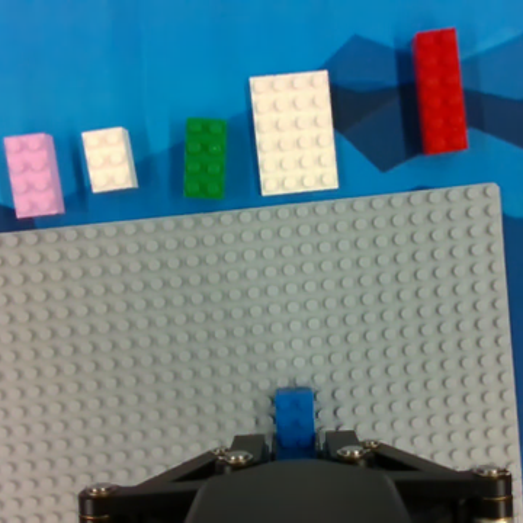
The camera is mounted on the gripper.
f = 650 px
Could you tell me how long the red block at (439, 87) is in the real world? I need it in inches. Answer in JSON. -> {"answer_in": 1.9}
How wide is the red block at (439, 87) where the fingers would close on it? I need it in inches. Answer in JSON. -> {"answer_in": 0.7}
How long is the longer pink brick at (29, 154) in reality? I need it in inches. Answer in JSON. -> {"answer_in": 1.3}
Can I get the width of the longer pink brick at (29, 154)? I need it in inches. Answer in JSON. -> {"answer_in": 0.7}
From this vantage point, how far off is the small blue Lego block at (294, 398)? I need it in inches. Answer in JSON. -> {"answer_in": 10.7}
